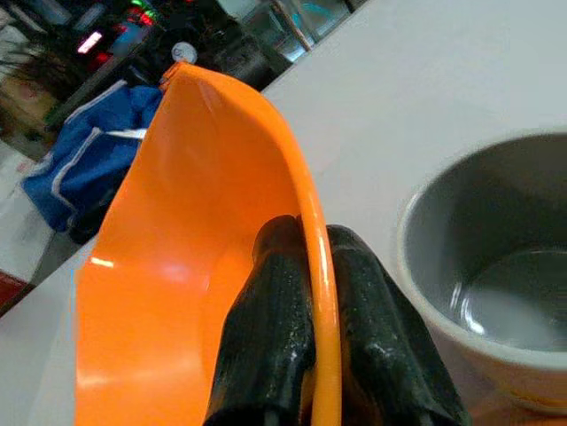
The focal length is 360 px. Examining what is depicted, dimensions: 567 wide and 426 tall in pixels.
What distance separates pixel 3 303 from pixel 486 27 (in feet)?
2.775

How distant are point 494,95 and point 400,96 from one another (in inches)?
3.32

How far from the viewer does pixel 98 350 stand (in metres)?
0.192

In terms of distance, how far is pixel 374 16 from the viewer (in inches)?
17.66

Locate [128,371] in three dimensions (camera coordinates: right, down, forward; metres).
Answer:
(-0.082, 0.085, 0.187)

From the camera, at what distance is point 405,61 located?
1.146 ft

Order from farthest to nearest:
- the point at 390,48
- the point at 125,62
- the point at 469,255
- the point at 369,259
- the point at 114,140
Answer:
the point at 125,62 > the point at 114,140 > the point at 390,48 > the point at 469,255 > the point at 369,259

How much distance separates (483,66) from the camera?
0.277 meters

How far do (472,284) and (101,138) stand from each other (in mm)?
614

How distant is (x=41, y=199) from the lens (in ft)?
2.098

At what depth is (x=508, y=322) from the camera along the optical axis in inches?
6.31

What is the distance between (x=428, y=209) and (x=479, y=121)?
0.450 ft

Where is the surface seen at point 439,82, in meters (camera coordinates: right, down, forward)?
(0.128, -0.105, 0.298)

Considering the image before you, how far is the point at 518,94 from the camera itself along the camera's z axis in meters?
0.239

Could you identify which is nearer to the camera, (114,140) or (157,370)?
(157,370)

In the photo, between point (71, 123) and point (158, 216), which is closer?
point (158, 216)

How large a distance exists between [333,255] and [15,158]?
100.1cm

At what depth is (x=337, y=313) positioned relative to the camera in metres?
0.061

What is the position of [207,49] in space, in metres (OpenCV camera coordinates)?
(-0.167, -0.343, 0.774)

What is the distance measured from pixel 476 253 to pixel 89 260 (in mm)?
206

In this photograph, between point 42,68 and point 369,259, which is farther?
point 42,68

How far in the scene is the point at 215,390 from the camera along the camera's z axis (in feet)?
0.180

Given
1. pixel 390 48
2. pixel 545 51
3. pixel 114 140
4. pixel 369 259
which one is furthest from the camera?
pixel 114 140
